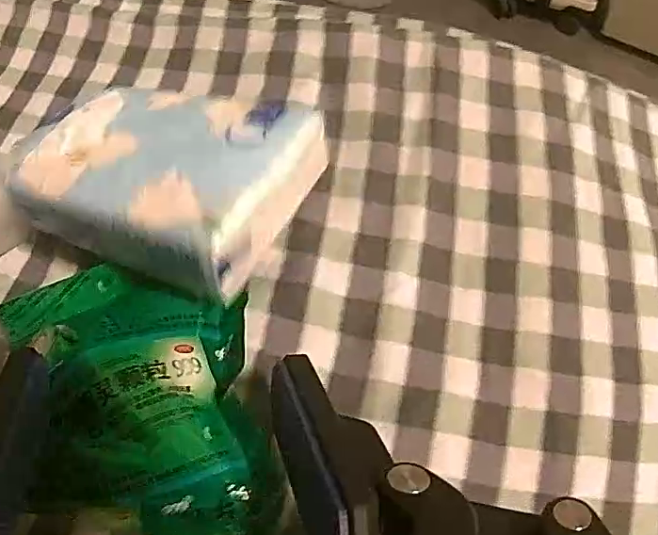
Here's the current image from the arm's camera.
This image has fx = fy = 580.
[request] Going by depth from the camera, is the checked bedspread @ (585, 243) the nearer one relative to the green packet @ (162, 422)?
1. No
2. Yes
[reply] 1.
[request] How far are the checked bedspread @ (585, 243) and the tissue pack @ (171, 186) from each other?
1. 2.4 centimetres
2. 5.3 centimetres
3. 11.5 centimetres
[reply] 3.
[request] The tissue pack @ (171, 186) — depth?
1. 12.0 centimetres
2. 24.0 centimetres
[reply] 1.
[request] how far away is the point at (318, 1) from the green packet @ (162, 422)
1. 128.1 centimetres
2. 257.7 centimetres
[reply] 1.
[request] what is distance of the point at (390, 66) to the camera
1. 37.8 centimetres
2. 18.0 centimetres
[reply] 2.
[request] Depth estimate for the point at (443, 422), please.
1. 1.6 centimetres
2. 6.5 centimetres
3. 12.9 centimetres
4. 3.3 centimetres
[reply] 3.
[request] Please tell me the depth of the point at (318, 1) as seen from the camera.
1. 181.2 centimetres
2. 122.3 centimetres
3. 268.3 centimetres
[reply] 2.
